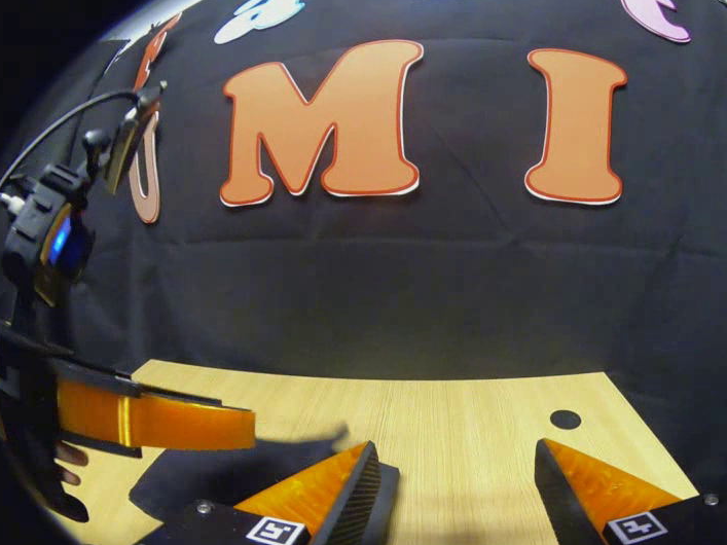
> Which is further off, the point at 603,403 or the point at 182,273? Tell me briefly.
The point at 182,273 is deeper.
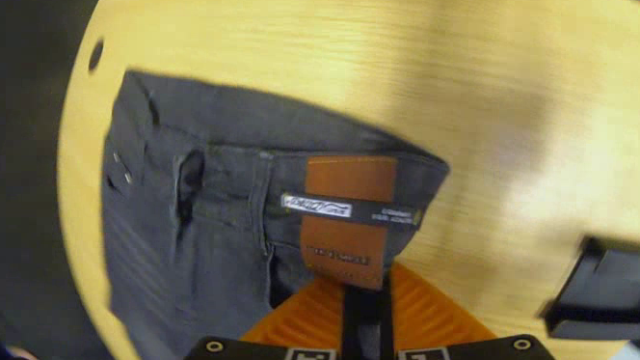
> Which is further off, the point at 389,1 or the point at 603,46? Tell me briefly.
The point at 389,1 is deeper.
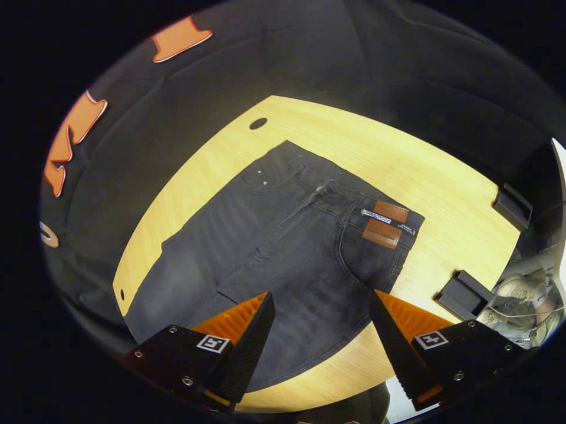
> Which is further off, the point at 402,315 or the tabletop @ 427,176? Tell me briefly.
The tabletop @ 427,176 is deeper.
